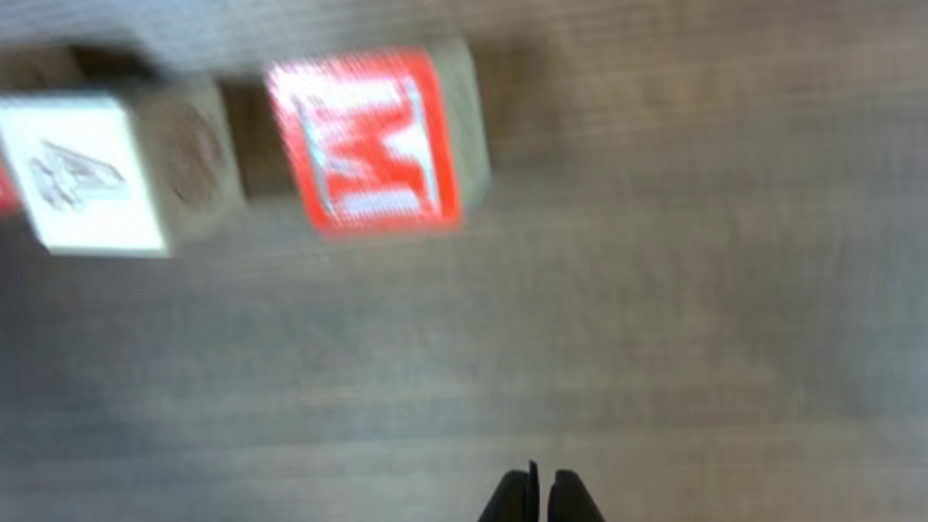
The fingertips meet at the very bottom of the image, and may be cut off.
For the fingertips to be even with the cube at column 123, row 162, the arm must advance 4.3 centimetres.
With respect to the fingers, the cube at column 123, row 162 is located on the left.
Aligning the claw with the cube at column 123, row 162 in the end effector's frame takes 7.9 centimetres to the left and 4.1 centimetres up.
